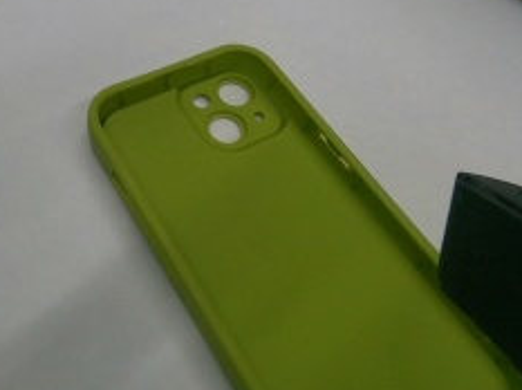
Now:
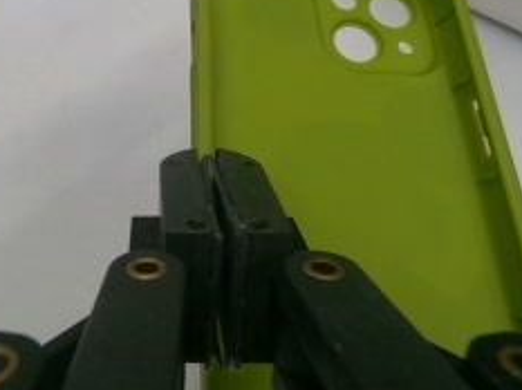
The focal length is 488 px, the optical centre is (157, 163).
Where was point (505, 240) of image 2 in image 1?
on the gripper
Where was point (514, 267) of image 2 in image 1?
on the gripper
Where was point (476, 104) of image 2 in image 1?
moved
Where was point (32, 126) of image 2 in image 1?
out of view
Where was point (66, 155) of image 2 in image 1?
[42, 110]
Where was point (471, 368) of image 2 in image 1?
on the gripper
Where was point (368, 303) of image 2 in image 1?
on the gripper
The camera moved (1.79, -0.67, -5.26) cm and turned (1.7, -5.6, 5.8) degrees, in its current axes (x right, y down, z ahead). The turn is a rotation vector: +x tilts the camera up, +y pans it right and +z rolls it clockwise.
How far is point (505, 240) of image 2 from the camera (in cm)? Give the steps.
Match in image 1: it moves with the camera, so can't triangulate
Depth ≈ 9.7 cm
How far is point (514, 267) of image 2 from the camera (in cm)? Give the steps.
Match in image 1: it moves with the camera, so can't triangulate
Depth ≈ 9.5 cm
